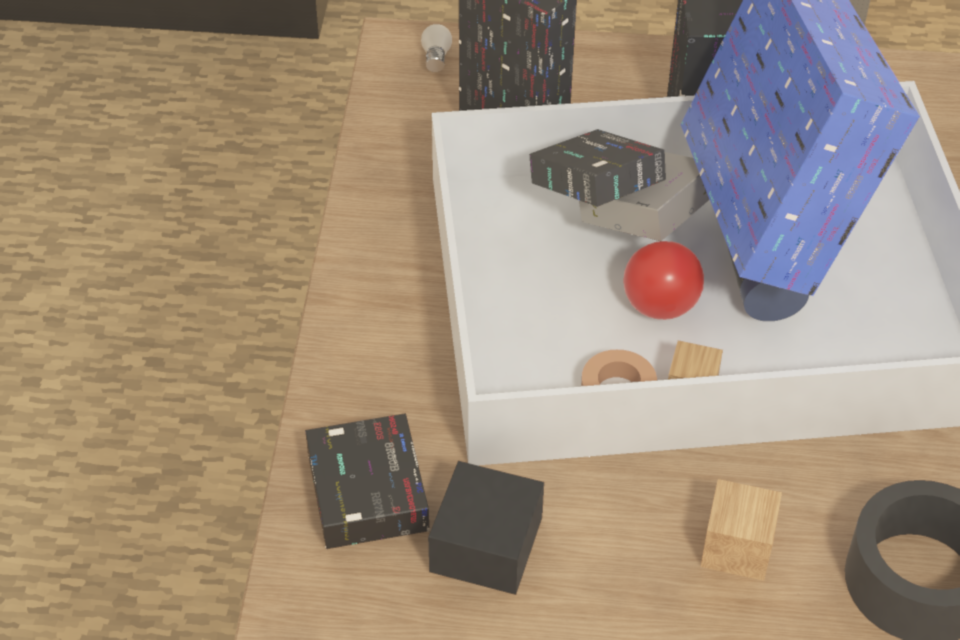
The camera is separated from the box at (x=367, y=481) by 1.21 meters.
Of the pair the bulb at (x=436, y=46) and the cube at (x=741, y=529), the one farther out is the bulb.
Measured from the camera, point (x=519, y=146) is 1.42 meters away.
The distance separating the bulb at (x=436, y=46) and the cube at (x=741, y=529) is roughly 0.57 meters.
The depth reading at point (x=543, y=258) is 1.39 meters.
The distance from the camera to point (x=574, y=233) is 1.40 meters.
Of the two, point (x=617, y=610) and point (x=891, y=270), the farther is point (x=891, y=270).
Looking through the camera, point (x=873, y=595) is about 1.15 meters away.
